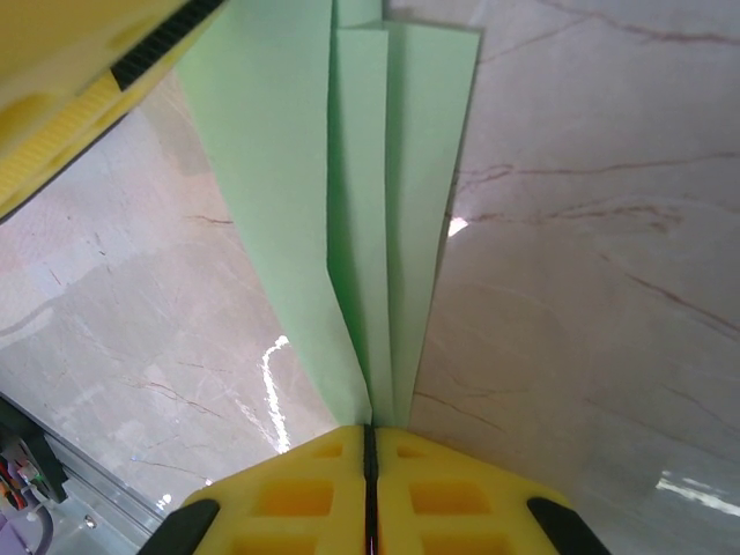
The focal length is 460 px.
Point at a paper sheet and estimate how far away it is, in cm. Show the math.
Pixel: (359, 266)
Edges: (356, 29), (361, 366)
Size in the image = sqrt((361 - 356)**2 + (366 - 29)**2) = 337 px
True size ~ 5.3 cm
Distance from the camera = focal length * true size / size in the image = 460 * 5.3 / 337 = 7.2 cm
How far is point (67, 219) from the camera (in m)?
0.122
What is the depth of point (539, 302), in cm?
6.0
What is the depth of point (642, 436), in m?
0.061
